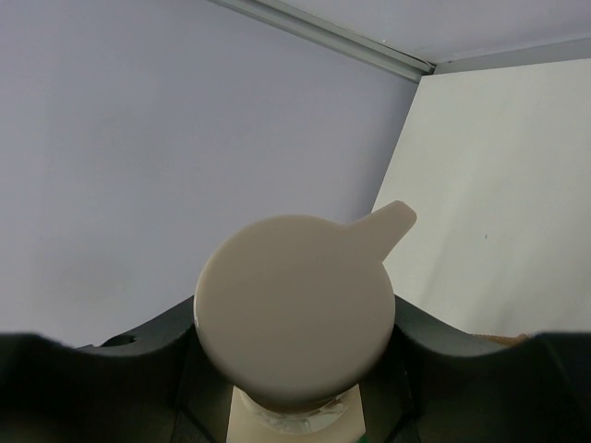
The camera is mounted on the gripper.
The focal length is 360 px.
camera-nearest of the point at <461, 167> and the point at <490, 13>: point at <490, 13>
more distant: the point at <496, 401> or the point at <188, 219>: point at <188, 219>
the point at <4, 340> camera depth (mm): 34
the point at <524, 292> distance to camera (mm): 333
the point at <443, 180> camera range (mm): 482
